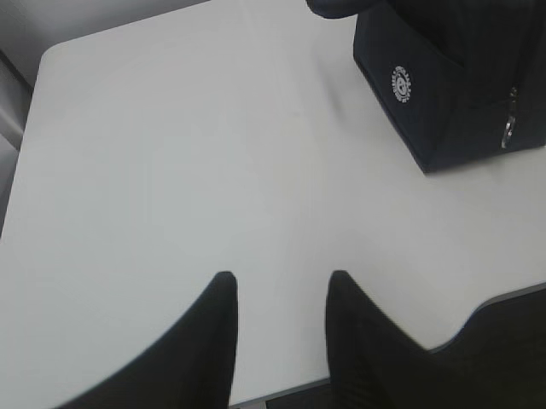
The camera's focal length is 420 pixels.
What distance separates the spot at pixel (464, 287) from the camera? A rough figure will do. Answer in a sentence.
That's 35 centimeters.
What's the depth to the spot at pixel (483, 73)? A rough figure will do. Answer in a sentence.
Its depth is about 34 centimeters.
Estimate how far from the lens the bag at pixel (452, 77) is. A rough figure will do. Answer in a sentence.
The depth is 35 centimeters.
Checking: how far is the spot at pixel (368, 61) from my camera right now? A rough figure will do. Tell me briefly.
Around 48 centimeters.
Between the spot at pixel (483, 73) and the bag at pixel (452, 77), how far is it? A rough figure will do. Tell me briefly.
Close to 2 centimeters.
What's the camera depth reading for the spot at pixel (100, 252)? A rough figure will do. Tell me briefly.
44 centimeters.
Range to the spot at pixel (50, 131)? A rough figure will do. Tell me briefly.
Approximately 57 centimeters.
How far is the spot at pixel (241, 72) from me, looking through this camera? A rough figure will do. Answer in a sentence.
I'd say 56 centimeters.
